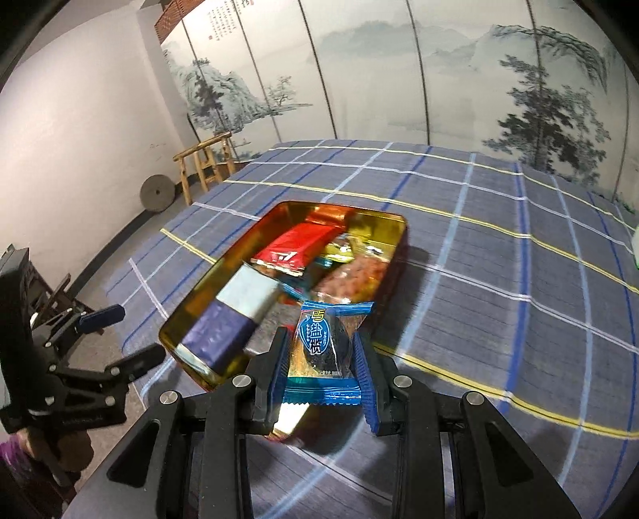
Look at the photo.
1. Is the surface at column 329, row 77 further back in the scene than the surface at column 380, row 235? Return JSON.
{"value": true}
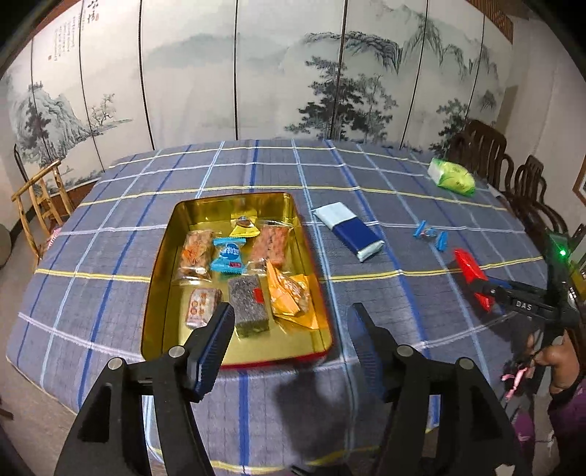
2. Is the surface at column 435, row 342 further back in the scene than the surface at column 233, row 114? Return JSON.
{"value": false}
